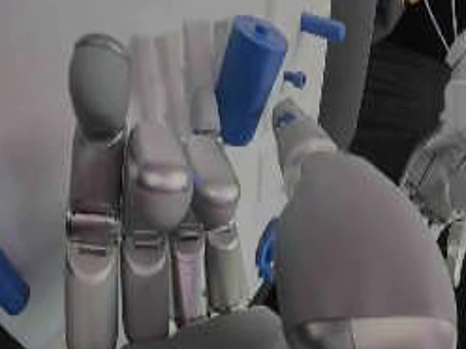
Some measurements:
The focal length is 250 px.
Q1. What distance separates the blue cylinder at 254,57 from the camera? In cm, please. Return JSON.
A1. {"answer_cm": 13.1}

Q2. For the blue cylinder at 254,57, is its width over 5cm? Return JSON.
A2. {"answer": false}

